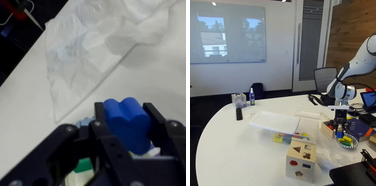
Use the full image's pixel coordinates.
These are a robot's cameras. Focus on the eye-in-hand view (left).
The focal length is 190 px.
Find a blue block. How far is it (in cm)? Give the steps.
Position in the image: (128, 126)
Opposite edges: (110, 98), (150, 149)
Size in the image = sqrt((150 - 110)**2 + (149 - 98)**2) = 65 px
Real size ~ 5.5 cm
Distance = focal length * real size / size in the image = 190 * 5.5 / 65 = 16.1 cm
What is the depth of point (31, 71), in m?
0.325
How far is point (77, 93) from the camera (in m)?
0.285
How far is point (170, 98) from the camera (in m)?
0.254
